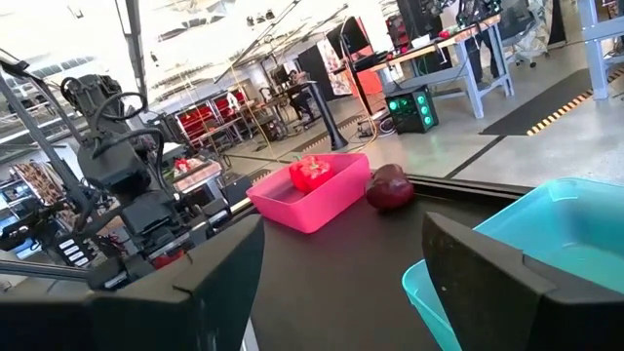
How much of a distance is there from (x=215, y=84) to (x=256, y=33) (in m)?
1.068

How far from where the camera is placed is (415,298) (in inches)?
9.45

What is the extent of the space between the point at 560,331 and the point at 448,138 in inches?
130.11

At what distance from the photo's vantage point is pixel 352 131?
15.301ft

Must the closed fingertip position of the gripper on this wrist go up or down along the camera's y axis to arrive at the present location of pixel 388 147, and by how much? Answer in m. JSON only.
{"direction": "up", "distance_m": 0.332}

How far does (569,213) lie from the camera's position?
28.1cm

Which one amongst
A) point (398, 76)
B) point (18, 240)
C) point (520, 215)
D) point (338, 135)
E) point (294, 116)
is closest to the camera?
point (520, 215)

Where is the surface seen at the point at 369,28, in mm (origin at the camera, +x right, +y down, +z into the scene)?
(745, -1905, 4114)

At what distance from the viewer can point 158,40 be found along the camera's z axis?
15.775ft

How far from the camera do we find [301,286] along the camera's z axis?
0.423 m

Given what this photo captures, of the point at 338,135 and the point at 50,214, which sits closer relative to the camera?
the point at 50,214

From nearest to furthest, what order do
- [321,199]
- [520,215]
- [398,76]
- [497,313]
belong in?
[497,313] → [520,215] → [321,199] → [398,76]

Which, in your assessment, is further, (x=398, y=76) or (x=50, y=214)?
(x=398, y=76)

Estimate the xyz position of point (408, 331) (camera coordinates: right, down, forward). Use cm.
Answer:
(8.8, 14.3, 28.7)

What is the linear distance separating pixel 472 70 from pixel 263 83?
328.7cm

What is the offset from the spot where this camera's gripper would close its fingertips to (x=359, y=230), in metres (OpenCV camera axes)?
(0.063, 0.067, 0.380)

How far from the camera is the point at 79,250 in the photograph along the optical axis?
2.047 metres

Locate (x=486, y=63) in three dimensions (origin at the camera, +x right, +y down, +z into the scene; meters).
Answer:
(1.966, -1.254, 3.553)

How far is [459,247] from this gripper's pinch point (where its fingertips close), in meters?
0.038

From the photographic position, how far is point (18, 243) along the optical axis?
2.014 metres

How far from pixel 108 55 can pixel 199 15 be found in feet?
4.737

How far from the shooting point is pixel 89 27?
13.812 ft

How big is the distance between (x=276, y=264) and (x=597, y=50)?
310.0 centimetres

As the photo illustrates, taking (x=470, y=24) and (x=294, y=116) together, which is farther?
(x=294, y=116)

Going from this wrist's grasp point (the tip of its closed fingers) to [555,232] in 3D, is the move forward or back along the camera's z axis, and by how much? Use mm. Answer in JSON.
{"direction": "forward", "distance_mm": 181}

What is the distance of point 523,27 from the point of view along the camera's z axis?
3.610 m

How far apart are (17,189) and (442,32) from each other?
16.338ft
